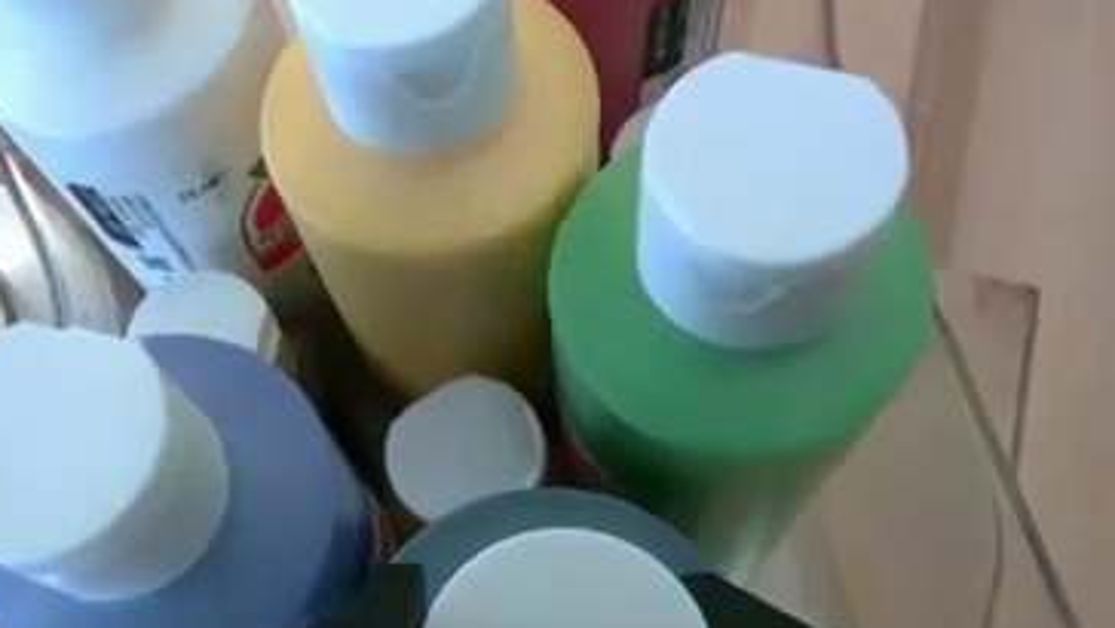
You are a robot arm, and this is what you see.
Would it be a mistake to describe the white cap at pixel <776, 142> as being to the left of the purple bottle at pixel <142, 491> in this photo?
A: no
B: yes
B
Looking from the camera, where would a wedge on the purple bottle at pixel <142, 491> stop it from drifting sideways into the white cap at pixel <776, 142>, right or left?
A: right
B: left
A
